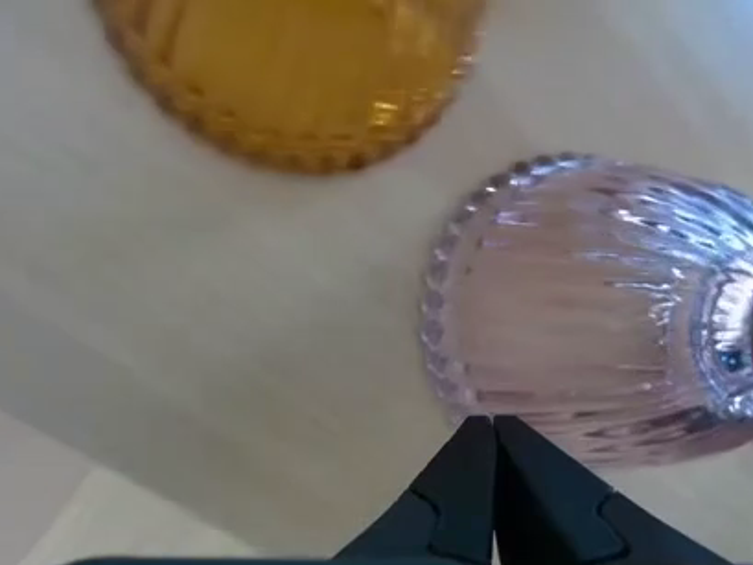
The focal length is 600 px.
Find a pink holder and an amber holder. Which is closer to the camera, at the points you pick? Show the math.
Pink holder: at (612, 350), depth ≈ 12.6 cm
Amber holder: at (289, 74), depth ≈ 10.1 cm
Comparison: 10.1 < 12.6
Closer: amber holder
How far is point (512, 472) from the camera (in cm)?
8.3
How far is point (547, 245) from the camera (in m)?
0.127
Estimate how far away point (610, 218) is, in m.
0.130
